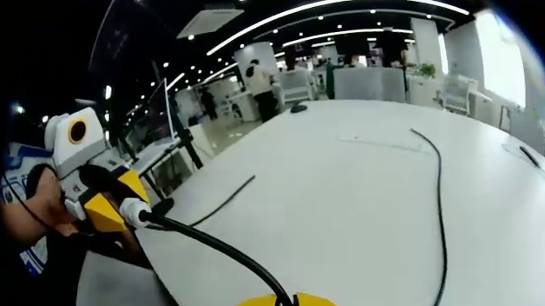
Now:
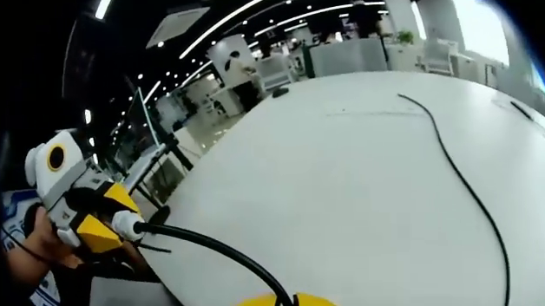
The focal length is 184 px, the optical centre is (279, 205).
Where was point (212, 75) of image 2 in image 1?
[235, 78]
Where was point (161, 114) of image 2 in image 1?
[179, 107]
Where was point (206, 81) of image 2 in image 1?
[228, 83]
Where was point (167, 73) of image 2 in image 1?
[192, 67]
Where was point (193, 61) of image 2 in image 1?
[219, 60]
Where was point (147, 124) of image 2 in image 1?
[165, 114]
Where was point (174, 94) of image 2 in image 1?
[195, 88]
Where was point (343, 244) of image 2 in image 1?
[333, 264]
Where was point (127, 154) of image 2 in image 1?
[138, 138]
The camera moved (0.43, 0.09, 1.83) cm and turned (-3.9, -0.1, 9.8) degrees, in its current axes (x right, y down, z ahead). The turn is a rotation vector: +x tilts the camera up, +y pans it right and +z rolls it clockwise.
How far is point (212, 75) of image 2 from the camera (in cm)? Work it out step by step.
In image 1: (235, 78)
Lens distortion: too large to triangulate
Depth ≈ 436.0 cm
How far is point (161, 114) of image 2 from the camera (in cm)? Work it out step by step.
In image 1: (179, 107)
Lens distortion: too large to triangulate
Depth ≈ 413.7 cm
